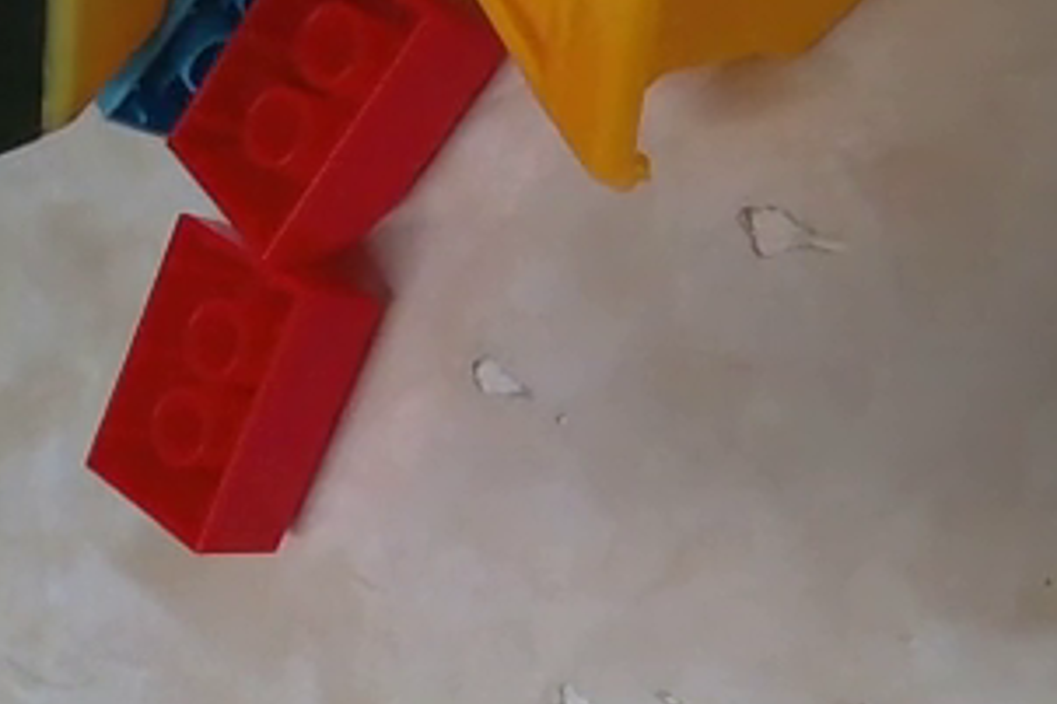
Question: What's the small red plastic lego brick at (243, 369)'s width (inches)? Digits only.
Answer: 1.5

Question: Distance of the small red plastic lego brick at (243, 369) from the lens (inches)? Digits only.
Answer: 8.8

